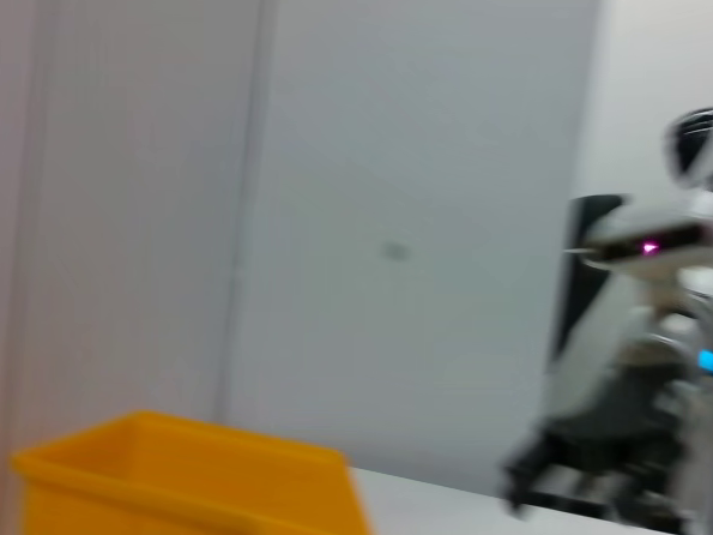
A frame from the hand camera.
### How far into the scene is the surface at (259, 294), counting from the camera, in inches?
35.7 in.

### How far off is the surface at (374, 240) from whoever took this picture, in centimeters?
87.6 cm.

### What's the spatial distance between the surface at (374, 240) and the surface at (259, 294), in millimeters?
160 mm.

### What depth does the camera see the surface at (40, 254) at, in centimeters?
54.3 cm.

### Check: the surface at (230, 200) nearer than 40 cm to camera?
No.

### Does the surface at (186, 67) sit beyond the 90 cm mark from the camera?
No.

